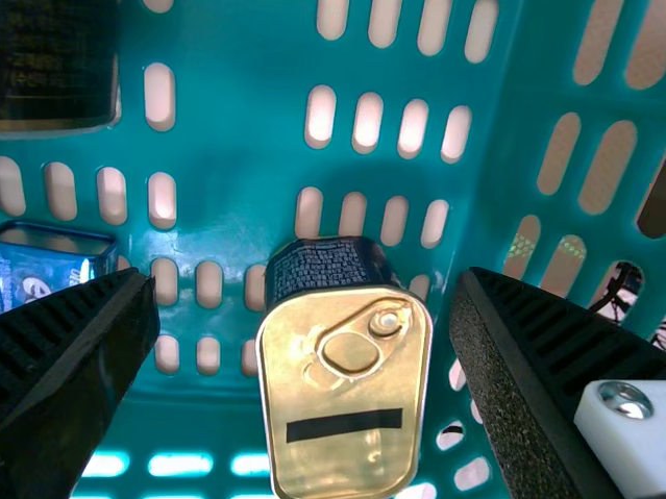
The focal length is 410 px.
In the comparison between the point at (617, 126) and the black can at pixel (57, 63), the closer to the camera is the black can at pixel (57, 63).
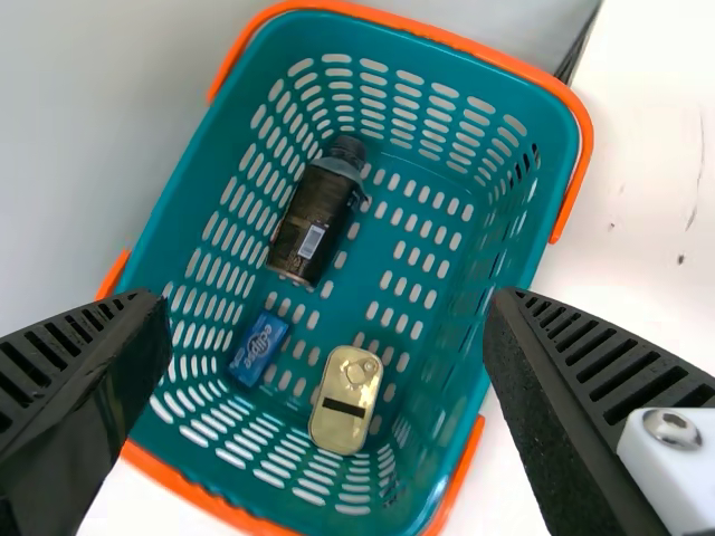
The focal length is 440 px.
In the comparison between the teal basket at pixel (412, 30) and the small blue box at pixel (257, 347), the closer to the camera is the teal basket.
